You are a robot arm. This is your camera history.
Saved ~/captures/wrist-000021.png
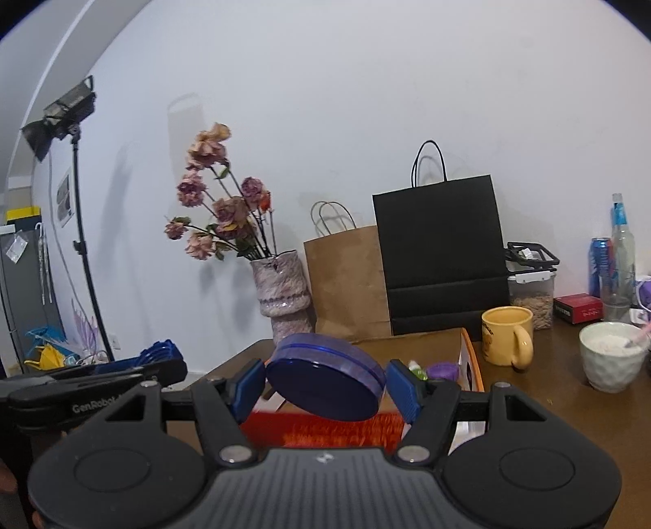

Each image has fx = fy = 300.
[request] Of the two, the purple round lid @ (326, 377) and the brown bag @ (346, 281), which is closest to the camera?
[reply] The purple round lid.
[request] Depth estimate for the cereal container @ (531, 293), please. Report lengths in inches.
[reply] Approximately 19.9 inches.
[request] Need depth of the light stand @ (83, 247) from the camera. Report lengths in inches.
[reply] Approximately 29.0 inches.
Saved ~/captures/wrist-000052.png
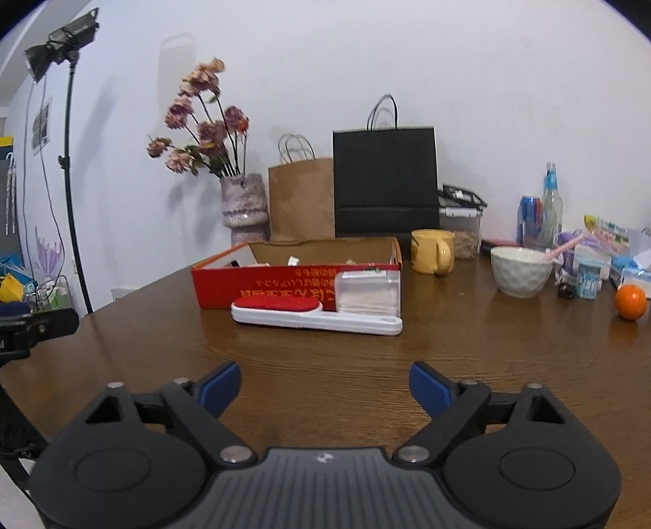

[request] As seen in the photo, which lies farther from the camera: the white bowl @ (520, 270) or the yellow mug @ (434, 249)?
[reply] The yellow mug.
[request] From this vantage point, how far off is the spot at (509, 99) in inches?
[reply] Approximately 23.1 inches.
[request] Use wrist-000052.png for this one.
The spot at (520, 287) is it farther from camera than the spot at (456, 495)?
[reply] Yep.
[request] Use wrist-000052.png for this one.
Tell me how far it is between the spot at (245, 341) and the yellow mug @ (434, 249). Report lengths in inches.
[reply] Approximately 15.7 inches.
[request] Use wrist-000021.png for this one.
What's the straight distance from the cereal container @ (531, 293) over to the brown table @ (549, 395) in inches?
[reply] Approximately 10.1 inches.
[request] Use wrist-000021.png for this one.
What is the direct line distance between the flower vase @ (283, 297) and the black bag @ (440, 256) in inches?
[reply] Approximately 14.7 inches.
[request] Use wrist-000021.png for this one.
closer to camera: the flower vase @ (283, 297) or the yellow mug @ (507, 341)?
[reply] The yellow mug.
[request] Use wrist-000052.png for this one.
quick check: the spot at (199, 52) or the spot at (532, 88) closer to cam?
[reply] The spot at (532, 88).
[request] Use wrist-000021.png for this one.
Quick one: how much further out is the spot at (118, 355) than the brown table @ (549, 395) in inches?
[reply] Approximately 44.7 inches.
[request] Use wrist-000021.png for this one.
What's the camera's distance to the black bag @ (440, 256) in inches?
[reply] Approximately 22.2 inches.
